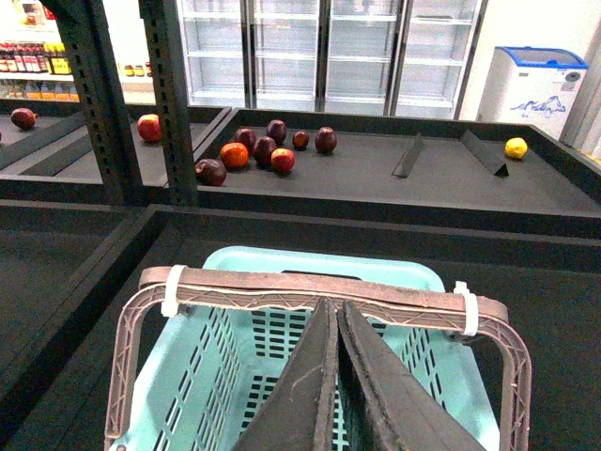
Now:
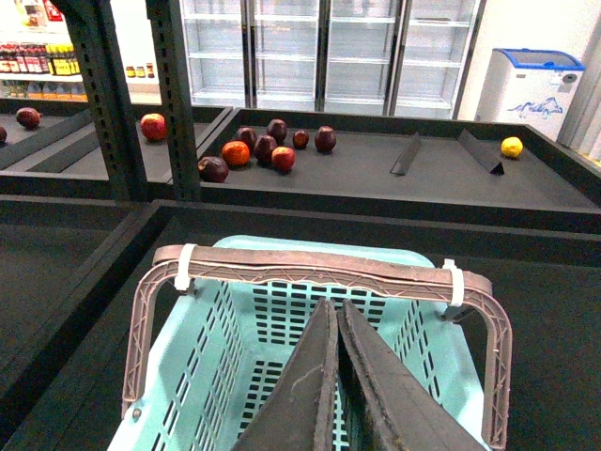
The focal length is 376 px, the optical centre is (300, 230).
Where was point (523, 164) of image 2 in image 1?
[527, 166]
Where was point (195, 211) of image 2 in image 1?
[192, 217]
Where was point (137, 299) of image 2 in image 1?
[121, 326]
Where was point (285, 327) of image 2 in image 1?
[284, 341]
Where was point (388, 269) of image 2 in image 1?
[395, 294]
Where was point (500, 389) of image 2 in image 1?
[519, 427]
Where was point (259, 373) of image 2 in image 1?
[257, 389]
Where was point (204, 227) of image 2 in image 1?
[200, 233]
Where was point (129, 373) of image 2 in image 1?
[112, 407]
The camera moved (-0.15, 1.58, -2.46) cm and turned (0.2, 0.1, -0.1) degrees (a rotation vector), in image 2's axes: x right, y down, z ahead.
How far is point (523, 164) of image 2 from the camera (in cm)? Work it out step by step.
In image 1: (527, 166)
Lens distortion: small
With the camera's turn undone = (527, 166) rotated by (-0.2, -0.1, 0.1) degrees = (526, 168)
Shift in y = 168 − 164 = 4 px, too small to triangulate
Depth by eye ≈ 128.8 cm
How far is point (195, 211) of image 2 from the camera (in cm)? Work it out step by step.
In image 1: (192, 217)
Lens distortion: small
With the camera's turn undone = (192, 217) rotated by (-0.2, -0.1, 0.1) degrees = (191, 218)
Shift in y = 218 − 211 = 7 px, too small to triangulate
Depth by eye ≈ 82.4 cm
